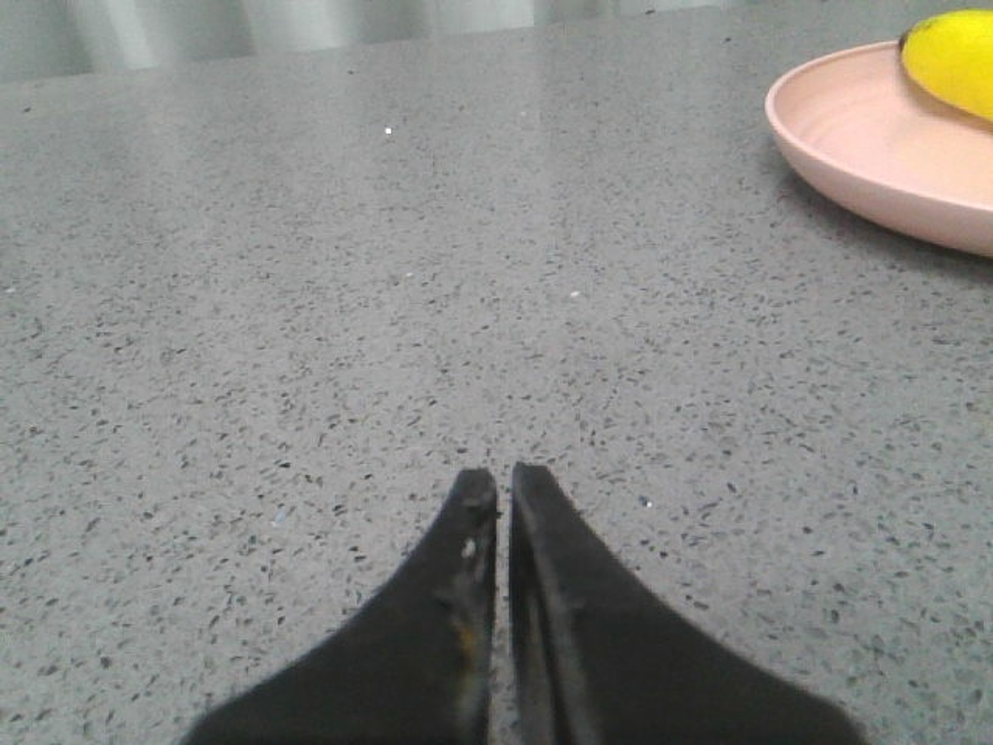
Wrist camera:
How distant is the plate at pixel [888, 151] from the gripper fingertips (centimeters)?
28.7 cm, roughly.
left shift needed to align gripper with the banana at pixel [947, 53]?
no
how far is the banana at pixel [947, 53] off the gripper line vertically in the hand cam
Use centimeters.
The banana at pixel [947, 53] is 7.1 cm up.
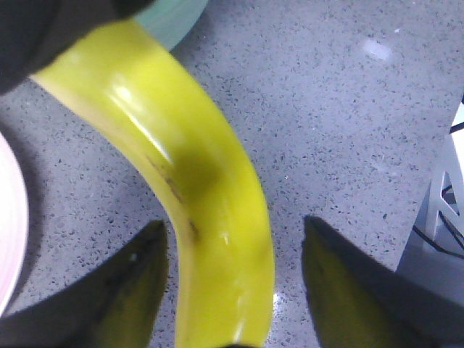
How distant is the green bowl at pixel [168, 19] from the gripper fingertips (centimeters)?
13.3 cm, roughly.
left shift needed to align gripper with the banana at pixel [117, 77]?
yes
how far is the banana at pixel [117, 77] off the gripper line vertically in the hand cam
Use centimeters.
The banana at pixel [117, 77] is 6.0 cm up.
